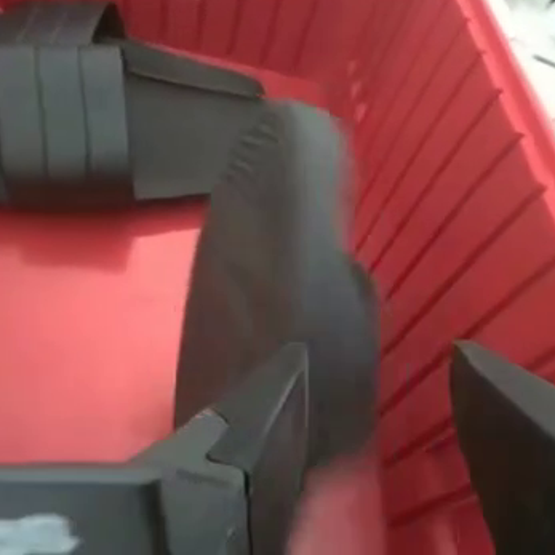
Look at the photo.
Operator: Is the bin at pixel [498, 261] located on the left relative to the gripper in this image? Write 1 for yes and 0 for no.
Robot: 0
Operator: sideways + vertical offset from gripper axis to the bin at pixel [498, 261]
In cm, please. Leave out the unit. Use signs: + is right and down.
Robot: 6.6, 2.5
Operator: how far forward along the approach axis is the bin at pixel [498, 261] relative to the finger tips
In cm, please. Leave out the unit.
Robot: 13.1
